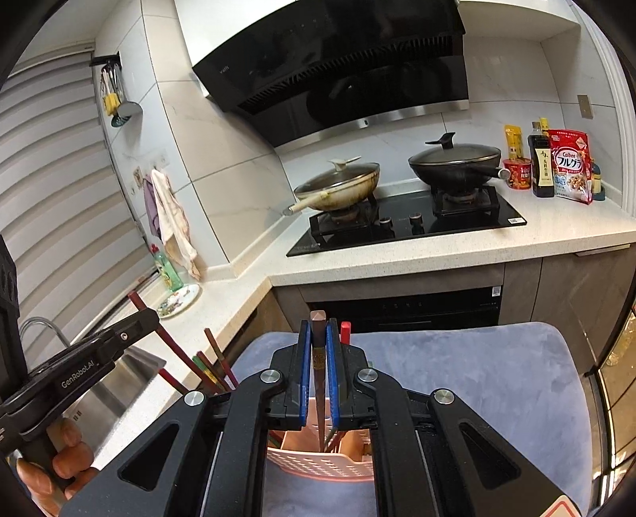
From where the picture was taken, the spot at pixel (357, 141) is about 981 mm away.
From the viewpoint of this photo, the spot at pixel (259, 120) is 900 mm away.
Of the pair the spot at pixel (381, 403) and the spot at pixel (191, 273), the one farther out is the spot at pixel (191, 273).
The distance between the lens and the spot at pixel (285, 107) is 834 mm.
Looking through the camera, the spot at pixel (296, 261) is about 766 mm away.
